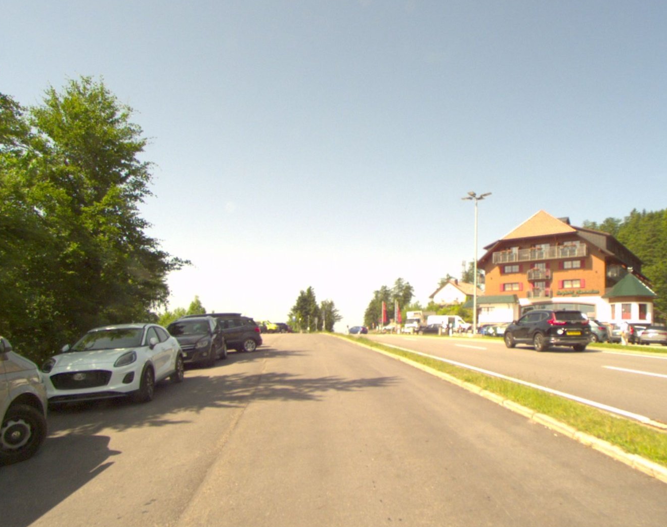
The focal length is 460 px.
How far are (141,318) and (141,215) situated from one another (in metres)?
22.8

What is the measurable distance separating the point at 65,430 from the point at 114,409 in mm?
1501

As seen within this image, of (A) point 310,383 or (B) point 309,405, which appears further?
(A) point 310,383

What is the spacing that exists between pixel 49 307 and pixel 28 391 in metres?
8.47

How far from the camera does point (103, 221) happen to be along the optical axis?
15589 millimetres

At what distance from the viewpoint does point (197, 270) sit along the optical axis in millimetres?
18924

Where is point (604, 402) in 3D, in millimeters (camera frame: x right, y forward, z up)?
(4686, 7290, -2378)

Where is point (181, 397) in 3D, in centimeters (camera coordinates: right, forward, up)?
(-320, 995, -291)

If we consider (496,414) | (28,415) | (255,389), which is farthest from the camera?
(255,389)

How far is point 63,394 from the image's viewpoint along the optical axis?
8016 millimetres

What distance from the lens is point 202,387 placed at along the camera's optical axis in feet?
36.3

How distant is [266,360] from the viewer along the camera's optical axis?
1672 cm

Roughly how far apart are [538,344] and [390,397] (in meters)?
10.7

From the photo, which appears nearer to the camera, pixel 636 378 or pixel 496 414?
pixel 496 414

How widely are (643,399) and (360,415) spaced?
16.8 ft

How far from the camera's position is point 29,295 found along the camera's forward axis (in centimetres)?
1548

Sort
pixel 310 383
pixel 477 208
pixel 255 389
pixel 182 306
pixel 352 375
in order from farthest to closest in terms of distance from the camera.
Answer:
pixel 182 306 > pixel 477 208 > pixel 352 375 > pixel 310 383 > pixel 255 389

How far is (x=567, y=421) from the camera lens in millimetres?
5723

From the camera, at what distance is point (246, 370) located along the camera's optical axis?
45.6 ft

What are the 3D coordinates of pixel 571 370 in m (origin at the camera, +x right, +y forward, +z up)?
(6.42, 11.55, -2.86)

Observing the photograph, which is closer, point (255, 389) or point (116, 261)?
point (255, 389)

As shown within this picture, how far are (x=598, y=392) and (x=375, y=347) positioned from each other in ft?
43.0

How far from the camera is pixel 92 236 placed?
50.7ft
